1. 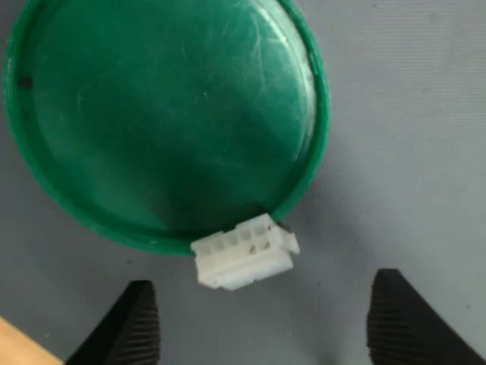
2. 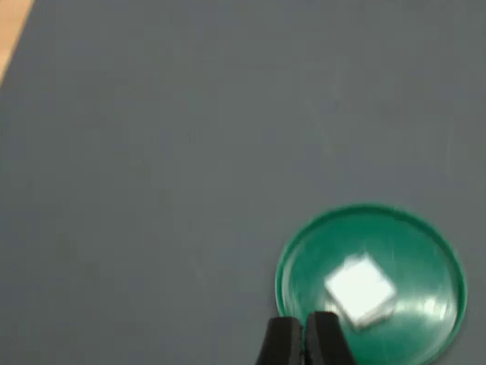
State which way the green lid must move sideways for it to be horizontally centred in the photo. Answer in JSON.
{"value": "left"}
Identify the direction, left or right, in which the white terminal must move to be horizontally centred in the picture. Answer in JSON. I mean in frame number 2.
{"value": "left"}
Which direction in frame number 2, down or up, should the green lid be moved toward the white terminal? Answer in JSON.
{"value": "up"}
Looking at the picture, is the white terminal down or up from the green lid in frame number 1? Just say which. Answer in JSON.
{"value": "down"}
